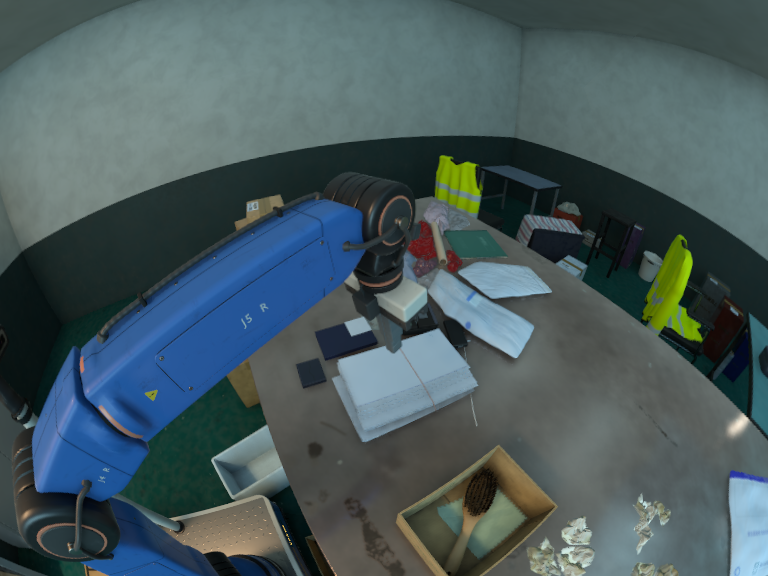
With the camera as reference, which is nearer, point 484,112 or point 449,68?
point 449,68

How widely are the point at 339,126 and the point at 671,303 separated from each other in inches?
118.31

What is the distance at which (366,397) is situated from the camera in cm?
62.3

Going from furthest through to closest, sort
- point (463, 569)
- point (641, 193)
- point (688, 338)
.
point (641, 193), point (688, 338), point (463, 569)

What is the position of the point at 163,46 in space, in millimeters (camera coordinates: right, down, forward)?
(-1776, -1945, 1326)

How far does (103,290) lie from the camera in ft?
6.664

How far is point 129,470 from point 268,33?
2.910 meters

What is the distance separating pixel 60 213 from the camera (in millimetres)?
1448

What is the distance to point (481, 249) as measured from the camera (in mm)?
1197

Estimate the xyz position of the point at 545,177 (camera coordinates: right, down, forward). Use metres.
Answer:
(2.280, -1.560, 3.554)

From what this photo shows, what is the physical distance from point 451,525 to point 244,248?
21.71 inches

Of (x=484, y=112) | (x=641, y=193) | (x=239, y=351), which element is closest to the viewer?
(x=239, y=351)

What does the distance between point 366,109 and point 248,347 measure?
2.985 metres

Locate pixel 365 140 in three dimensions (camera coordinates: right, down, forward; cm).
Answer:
(-19.0, -151.1, 277.4)

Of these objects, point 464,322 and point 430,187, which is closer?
point 464,322

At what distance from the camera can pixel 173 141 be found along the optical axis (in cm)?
184.5

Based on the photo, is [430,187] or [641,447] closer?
[641,447]

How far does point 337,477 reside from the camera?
1.627 feet

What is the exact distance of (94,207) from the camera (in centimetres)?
166.3

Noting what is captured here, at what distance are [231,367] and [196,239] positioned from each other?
9.158 feet

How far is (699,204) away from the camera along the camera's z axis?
1.750m

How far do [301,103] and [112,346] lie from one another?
277.2 centimetres

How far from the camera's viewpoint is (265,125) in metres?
2.213
